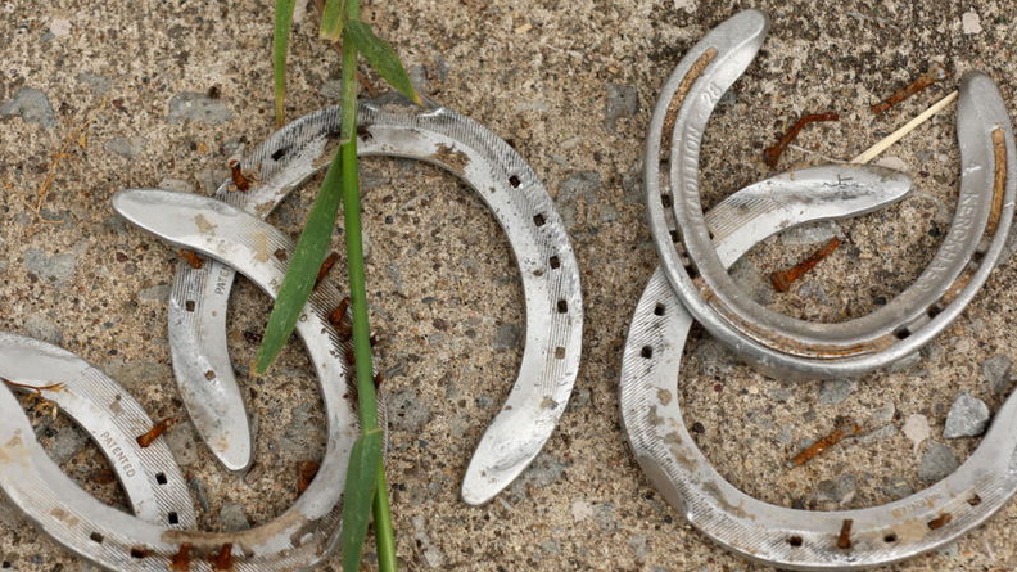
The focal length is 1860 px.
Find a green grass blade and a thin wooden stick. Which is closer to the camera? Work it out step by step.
Green grass blade: pixel (353, 567), depth ≈ 56.9 cm
Thin wooden stick: pixel (905, 130), depth ≈ 65.0 cm
Comparison: 56.9 < 65.0
Answer: green grass blade
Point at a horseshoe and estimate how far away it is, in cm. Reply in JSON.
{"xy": [790, 523], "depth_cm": 61.2}
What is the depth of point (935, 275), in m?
0.626
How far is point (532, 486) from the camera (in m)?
0.629
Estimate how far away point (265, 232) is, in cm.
62.4
